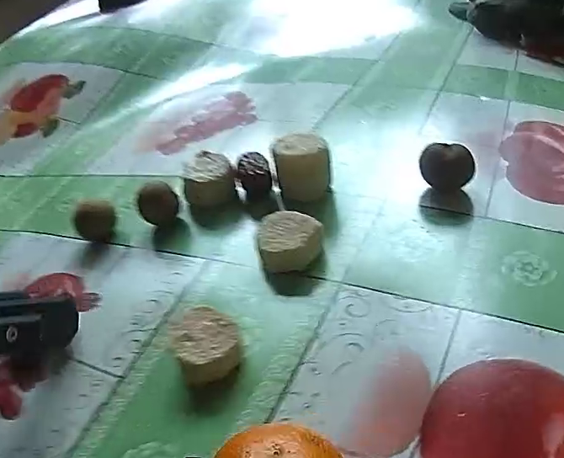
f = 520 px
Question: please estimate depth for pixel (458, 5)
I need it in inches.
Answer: ~18.9 inches

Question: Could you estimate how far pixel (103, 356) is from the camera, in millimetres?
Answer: ~192 millimetres

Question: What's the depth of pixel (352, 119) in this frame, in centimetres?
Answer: ~31.6 centimetres

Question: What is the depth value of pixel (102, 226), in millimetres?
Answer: ~250 millimetres

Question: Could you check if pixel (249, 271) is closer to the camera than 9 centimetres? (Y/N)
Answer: N

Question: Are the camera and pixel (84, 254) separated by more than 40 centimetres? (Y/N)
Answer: N

